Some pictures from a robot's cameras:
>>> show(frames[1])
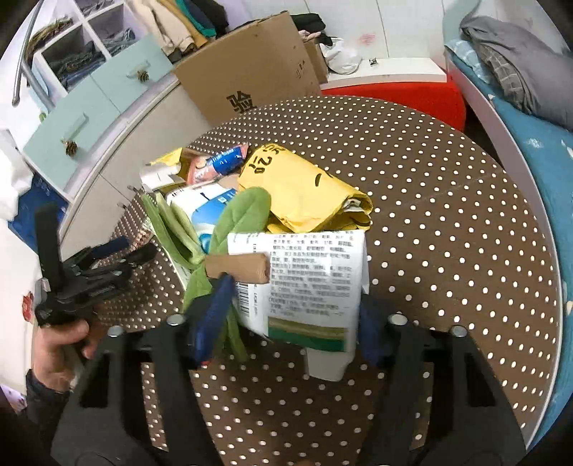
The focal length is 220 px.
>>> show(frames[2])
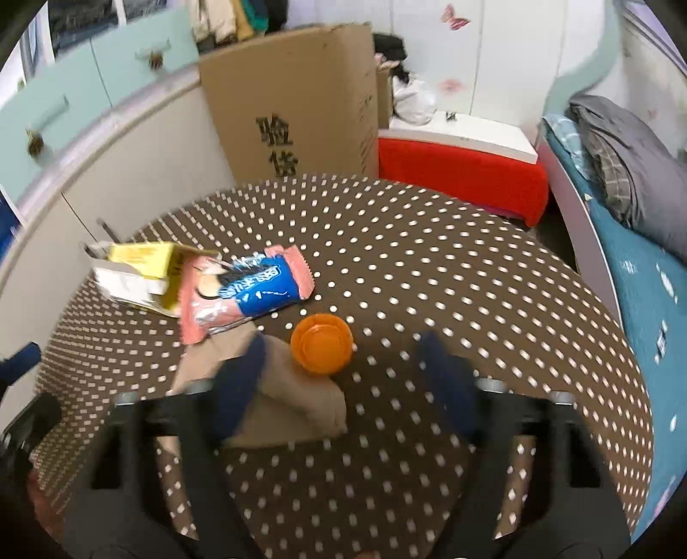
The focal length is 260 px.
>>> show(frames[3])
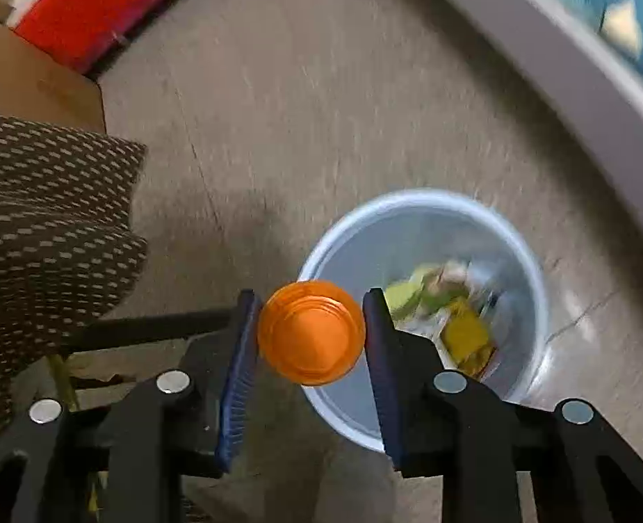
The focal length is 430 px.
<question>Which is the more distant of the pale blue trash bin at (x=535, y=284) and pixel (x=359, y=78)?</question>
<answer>pixel (x=359, y=78)</answer>
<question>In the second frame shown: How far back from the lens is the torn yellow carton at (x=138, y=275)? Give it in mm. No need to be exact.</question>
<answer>121</answer>
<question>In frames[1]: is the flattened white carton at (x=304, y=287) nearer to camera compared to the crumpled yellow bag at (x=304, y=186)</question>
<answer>yes</answer>
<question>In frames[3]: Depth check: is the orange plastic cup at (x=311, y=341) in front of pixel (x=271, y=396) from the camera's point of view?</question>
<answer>yes</answer>
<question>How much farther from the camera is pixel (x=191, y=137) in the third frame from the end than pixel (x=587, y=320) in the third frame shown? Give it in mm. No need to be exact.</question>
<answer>309</answer>
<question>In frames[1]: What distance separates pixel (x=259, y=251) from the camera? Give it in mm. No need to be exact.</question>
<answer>111</answer>
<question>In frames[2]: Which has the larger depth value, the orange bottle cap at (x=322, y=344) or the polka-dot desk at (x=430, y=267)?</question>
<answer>polka-dot desk</answer>
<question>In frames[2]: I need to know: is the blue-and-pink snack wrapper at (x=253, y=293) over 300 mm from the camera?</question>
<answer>no</answer>
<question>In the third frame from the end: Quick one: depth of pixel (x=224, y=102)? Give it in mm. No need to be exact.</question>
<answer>779</answer>
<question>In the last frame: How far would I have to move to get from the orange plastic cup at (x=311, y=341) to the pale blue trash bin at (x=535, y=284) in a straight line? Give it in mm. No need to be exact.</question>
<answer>287</answer>
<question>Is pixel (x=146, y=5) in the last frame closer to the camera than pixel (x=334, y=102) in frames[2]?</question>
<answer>no</answer>
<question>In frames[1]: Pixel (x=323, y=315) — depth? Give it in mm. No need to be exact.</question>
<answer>89</answer>
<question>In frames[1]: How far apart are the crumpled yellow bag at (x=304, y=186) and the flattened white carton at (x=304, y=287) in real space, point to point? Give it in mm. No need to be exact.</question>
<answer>60</answer>
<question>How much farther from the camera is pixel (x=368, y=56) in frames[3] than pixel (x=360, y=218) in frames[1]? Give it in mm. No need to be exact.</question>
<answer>604</answer>
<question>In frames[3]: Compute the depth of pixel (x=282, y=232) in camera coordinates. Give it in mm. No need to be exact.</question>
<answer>759</answer>
